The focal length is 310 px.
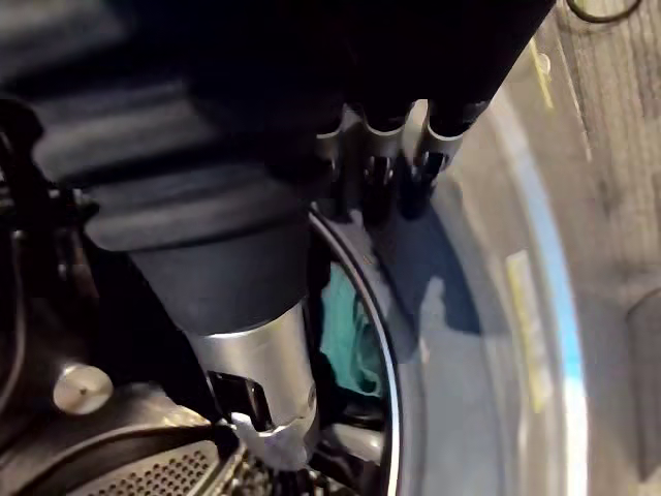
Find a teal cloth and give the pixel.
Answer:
[349,332]

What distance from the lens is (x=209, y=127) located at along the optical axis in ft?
0.161

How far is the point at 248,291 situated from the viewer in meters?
0.061

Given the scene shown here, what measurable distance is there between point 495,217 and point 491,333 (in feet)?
0.209

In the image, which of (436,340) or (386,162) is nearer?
(386,162)

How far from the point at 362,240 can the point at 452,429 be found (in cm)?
10.7

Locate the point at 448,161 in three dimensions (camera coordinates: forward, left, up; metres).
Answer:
(0.117, -0.048, 0.037)

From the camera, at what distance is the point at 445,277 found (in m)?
0.165

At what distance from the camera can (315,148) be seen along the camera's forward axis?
64mm

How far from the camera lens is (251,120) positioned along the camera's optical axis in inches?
1.98

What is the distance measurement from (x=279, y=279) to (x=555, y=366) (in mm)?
188

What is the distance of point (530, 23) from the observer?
0.063 m

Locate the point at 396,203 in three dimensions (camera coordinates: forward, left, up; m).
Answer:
(0.140, -0.034, 0.025)

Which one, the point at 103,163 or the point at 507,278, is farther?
the point at 507,278

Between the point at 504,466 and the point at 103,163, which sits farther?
the point at 504,466

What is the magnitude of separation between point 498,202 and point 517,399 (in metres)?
0.108

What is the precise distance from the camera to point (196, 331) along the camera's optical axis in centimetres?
6.6

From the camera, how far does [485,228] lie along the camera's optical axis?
6.67 inches
